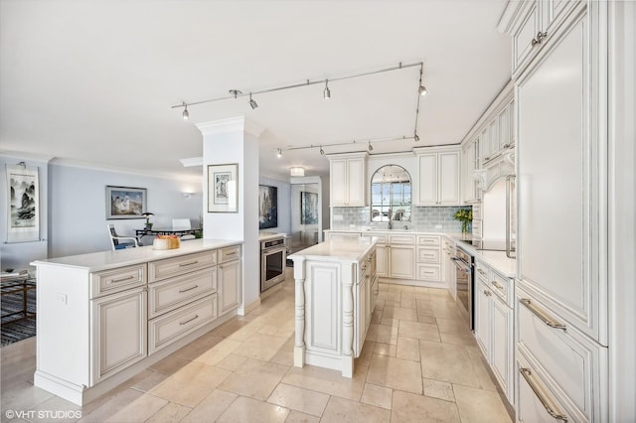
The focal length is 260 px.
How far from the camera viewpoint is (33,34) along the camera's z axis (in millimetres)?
1697

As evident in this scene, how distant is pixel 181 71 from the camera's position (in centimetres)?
217

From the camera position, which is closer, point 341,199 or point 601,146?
point 601,146

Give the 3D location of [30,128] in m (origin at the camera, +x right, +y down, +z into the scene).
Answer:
(-4.09, -1.18, 3.63)

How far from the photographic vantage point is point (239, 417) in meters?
1.70

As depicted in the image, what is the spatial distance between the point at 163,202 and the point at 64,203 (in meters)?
2.46

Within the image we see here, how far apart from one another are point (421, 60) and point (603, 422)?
222cm

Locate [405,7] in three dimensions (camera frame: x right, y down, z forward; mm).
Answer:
(513, -1192, 1490)

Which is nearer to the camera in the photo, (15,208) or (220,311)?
(220,311)

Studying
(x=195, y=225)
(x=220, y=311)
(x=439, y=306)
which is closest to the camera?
(x=220, y=311)

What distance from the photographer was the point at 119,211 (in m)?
6.98

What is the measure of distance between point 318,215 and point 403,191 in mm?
4084

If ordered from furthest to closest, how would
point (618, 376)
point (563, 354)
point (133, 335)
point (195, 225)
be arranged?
point (195, 225) → point (133, 335) → point (563, 354) → point (618, 376)

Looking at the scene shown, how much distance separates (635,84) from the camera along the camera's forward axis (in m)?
0.78

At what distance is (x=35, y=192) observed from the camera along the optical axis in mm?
5352

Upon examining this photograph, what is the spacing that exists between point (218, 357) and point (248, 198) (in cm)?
192

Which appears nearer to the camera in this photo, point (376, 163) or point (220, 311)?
point (220, 311)

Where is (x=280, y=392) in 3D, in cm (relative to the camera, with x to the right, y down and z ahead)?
(-28, 137, 193)

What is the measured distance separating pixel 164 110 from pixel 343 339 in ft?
10.4

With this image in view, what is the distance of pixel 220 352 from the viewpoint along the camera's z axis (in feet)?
8.19

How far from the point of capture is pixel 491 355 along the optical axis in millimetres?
2061

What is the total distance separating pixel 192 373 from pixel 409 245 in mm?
3778

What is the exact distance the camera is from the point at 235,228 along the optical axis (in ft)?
11.3
